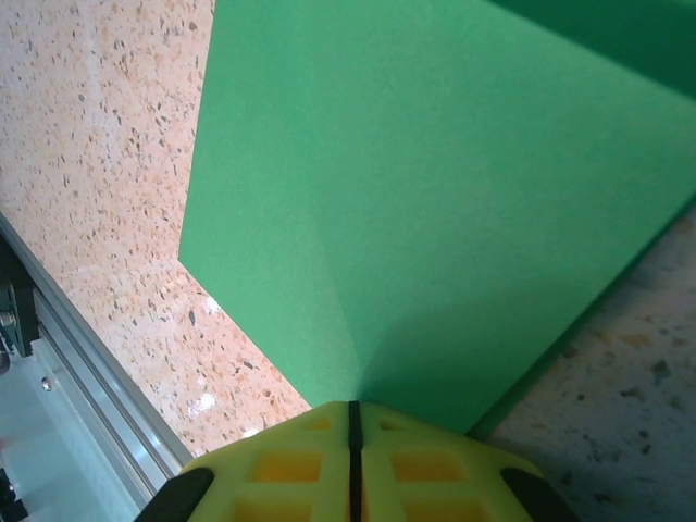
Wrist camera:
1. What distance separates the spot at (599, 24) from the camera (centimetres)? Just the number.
5.0
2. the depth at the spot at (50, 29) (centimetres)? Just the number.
15.3
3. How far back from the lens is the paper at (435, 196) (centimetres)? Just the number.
6.9
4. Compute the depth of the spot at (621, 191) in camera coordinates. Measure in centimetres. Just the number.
5.2
